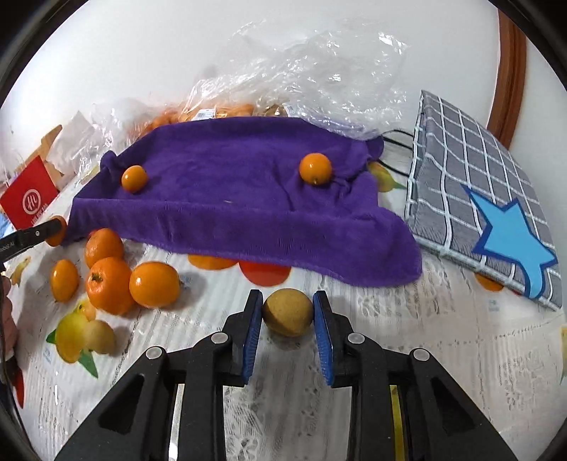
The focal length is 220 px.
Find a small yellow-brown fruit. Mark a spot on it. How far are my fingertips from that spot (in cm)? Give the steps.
Where the fingertips would meet: at (289, 301), depth: about 12.9 cm
Small yellow-brown fruit: at (288, 312), depth: about 10.6 cm
Forward = object depth - fingertip depth = 10.6 - 12.9 = -2.3 cm
Right of the fingertips: about -0.1 cm
Down from the fingertips: about -0.1 cm
Total distance = sqrt(forward^2 + right^2 + down^2) = sqrt((-2.3)^2 + (-0.1)^2 + (-0.1)^2) = 2.3 cm
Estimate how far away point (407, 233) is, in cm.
13.3
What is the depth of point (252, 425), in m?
0.082
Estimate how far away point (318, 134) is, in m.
0.256
